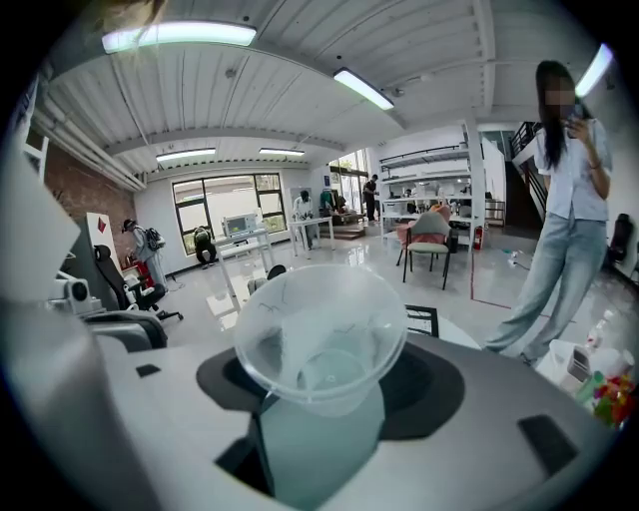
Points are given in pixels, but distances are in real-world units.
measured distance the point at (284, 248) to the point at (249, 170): 301 centimeters
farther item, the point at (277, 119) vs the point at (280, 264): the point at (277, 119)
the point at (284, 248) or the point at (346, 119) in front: the point at (346, 119)
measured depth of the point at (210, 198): 392 centimeters
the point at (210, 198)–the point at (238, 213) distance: 103 centimeters
